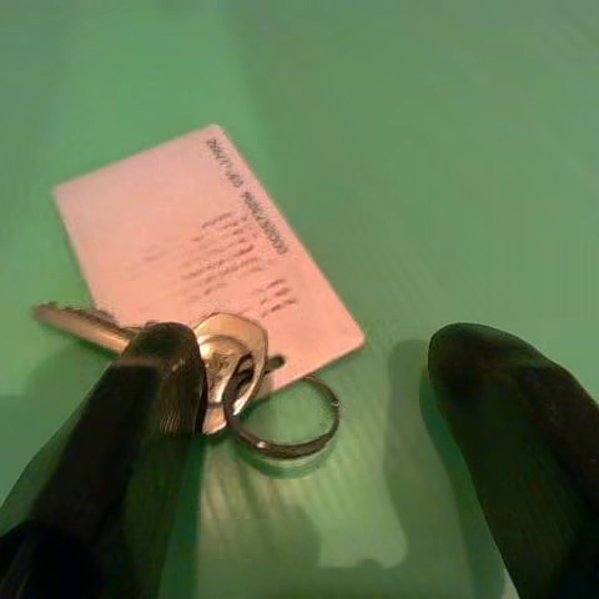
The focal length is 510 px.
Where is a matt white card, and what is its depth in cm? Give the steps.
Pixel: (181, 237)
Endpoints: (124, 324), (282, 216)
Size in the image = √((282 - 124)² + (324 - 216)²) = 191 px
True size ≈ 4.7 cm
Depth = focal length · true size / size in the image = 510 · 4.7 / 191 = 12.5 cm
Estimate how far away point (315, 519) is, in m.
0.097
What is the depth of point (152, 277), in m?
0.122
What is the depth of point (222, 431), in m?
0.102
